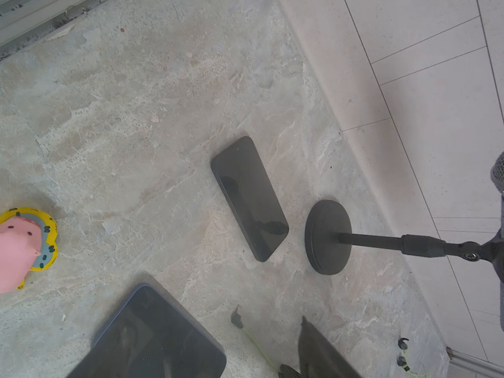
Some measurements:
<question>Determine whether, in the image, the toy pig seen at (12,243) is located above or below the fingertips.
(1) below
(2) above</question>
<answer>2</answer>
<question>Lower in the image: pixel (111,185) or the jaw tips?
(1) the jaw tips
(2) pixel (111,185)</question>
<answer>1</answer>
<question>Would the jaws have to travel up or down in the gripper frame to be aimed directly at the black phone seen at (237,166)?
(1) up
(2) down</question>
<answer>2</answer>
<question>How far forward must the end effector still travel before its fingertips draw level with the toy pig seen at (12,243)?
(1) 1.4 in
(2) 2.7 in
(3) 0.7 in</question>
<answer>2</answer>
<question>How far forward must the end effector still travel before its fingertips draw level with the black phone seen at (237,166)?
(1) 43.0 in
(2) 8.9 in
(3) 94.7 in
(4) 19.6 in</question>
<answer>2</answer>
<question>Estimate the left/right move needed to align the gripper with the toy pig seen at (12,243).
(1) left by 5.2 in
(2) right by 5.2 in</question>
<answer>1</answer>
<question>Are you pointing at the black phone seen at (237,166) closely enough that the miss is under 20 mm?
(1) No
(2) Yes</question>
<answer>1</answer>
